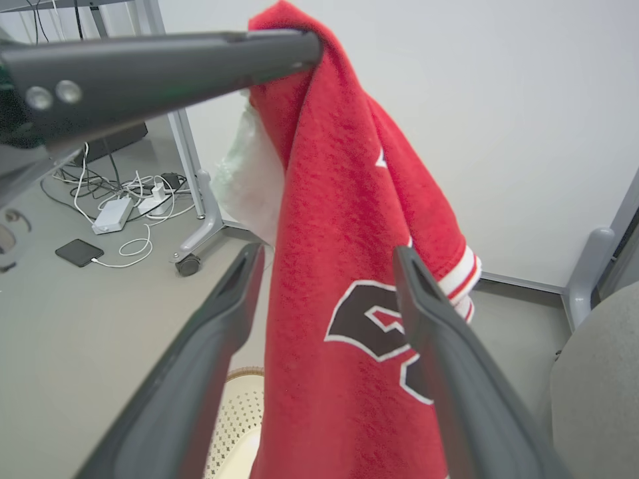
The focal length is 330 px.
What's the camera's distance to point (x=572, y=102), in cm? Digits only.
50.2

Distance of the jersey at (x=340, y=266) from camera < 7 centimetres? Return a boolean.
False

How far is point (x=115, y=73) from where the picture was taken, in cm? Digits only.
7.4

